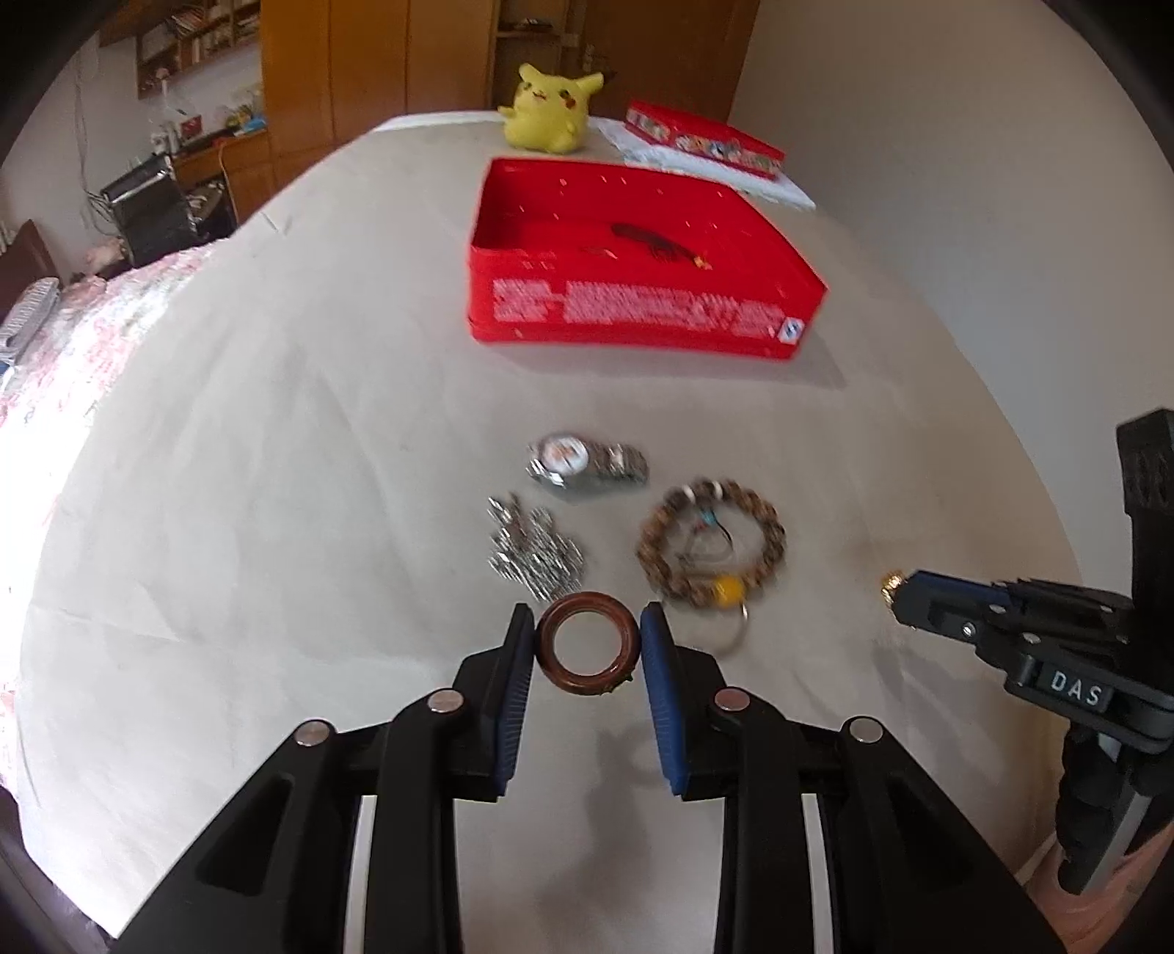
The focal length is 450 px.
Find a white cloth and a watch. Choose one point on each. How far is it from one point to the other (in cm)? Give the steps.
White cloth: pixel (257, 441), depth ≈ 21.4 cm
Watch: pixel (584, 461), depth ≈ 22.6 cm
Offset in the image plane ≈ 19.5 cm
Depth offset = 22.6 − 21.4 = 1.2 cm
Distance = √(offset in the image plane² + depth offset²) = √(19.5² + 1.2²) = 19.5 cm
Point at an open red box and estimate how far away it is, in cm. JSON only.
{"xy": [632, 309], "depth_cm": 26.8}
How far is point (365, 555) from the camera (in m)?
0.191
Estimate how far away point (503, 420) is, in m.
0.245
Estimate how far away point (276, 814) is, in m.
0.046
